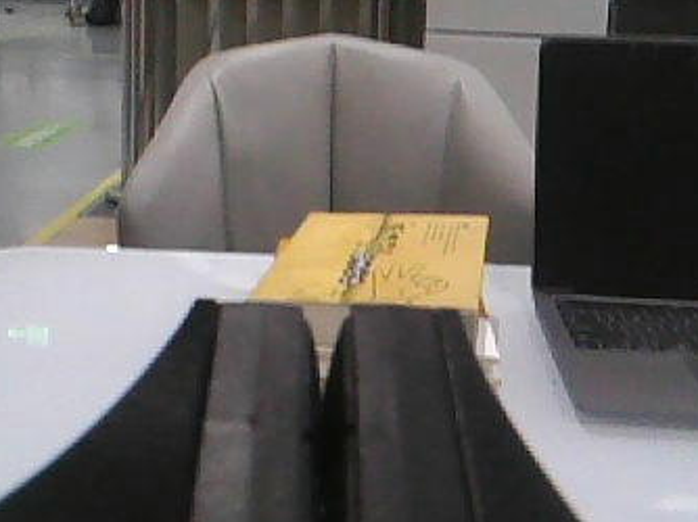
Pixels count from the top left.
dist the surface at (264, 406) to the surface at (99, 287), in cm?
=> Close to 76.5 cm.
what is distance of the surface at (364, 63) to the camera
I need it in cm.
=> Its depth is about 120.3 cm.
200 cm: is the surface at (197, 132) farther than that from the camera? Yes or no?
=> no
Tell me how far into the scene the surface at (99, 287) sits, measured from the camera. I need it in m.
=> It's 0.838 m away.
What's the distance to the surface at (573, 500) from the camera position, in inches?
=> It's 22.0 in away.
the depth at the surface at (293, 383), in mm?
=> I'd say 102 mm.
